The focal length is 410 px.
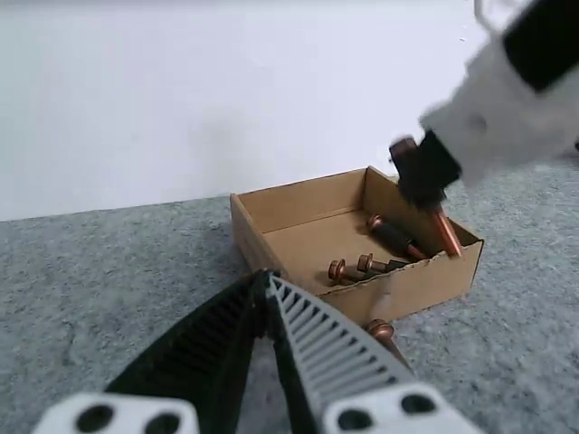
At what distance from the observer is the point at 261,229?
1.298 feet

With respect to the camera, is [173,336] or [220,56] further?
[220,56]

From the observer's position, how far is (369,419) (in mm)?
69

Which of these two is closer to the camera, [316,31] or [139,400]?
[139,400]

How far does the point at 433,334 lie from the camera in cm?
28.6

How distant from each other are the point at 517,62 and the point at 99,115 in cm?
38.7

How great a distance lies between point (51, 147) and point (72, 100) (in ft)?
0.18

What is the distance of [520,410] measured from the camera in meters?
0.23

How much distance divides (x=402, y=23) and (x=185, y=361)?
17.38 inches

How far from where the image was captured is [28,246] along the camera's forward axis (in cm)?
39.7

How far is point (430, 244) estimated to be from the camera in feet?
1.15

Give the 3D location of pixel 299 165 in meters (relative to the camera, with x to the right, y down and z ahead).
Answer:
(0.012, -0.063, 0.487)

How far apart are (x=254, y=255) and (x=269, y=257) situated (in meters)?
0.04

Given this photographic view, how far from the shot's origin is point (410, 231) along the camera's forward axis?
0.37m

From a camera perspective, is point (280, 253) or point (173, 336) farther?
point (280, 253)

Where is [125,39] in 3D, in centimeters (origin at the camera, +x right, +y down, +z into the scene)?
(-15.5, -16.8, 38.6)

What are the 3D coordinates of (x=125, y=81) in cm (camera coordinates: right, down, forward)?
(-16.2, -13.3, 40.3)

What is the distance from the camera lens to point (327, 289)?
0.33m

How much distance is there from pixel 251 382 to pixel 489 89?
0.21 metres

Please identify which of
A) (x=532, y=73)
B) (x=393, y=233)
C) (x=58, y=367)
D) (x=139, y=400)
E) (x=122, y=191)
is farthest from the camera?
(x=122, y=191)

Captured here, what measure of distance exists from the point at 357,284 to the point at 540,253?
8.16 inches

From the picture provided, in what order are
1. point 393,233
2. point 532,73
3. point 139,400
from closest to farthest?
point 139,400 → point 532,73 → point 393,233

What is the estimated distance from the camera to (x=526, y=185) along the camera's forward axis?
483 mm
